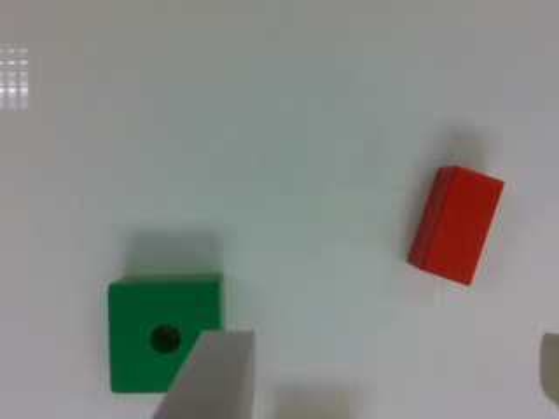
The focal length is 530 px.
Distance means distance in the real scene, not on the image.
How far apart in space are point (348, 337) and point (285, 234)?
0.072 metres

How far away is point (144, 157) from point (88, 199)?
0.134ft

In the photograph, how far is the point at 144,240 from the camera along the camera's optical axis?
316 millimetres

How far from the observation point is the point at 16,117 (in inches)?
12.25

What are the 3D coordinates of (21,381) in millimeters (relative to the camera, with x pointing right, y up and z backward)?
(-153, -103, -320)

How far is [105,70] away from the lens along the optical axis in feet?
1.017

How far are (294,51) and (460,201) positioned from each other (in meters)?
0.126

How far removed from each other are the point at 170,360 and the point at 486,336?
184 mm

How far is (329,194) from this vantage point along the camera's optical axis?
1.034ft

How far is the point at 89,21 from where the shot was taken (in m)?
0.309

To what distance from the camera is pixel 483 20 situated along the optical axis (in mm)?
310

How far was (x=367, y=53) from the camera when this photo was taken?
311 mm

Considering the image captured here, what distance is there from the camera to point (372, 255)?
1.042 feet

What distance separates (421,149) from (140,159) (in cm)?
16.4

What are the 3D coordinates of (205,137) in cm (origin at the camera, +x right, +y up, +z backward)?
(-4.4, 4.2, -31.3)

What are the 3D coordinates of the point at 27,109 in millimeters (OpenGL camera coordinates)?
(-146, 57, -311)

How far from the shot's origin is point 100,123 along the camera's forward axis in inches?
12.27

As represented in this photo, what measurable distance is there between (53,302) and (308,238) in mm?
155
